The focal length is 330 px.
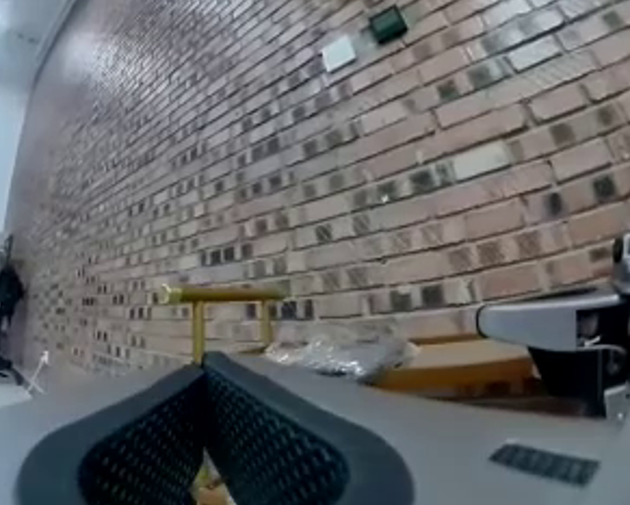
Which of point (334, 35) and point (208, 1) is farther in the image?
point (208, 1)

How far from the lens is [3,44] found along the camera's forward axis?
327.4cm

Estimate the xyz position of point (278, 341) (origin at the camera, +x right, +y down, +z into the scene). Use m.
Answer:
(-0.090, 0.236, 0.874)

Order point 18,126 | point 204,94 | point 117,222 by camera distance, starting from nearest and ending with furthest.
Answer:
1. point 204,94
2. point 117,222
3. point 18,126

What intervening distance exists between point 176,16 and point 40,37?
539.0 centimetres

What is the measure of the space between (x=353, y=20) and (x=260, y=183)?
55.0cm

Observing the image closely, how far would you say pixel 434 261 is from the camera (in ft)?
2.320

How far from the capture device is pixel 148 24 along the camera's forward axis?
4.919 ft

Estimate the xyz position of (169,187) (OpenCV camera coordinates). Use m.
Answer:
(-0.568, -0.255, 1.193)

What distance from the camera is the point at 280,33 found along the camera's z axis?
95.8cm

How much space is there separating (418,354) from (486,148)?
1.388ft

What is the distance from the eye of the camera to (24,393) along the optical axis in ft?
6.311

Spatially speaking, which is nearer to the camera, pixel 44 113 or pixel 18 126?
pixel 44 113

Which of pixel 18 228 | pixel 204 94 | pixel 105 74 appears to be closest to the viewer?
pixel 204 94

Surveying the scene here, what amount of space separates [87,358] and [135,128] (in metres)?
1.281

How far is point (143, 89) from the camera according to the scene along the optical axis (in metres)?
1.411

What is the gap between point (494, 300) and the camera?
0.642 meters

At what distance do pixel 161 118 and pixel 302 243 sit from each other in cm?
97.0

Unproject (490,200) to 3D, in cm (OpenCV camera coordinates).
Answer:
(35.2, -9.2, 65.7)

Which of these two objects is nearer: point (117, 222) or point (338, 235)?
point (338, 235)

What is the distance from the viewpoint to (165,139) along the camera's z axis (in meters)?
1.252

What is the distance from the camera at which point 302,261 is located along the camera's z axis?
864 mm

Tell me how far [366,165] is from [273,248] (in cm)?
33.0
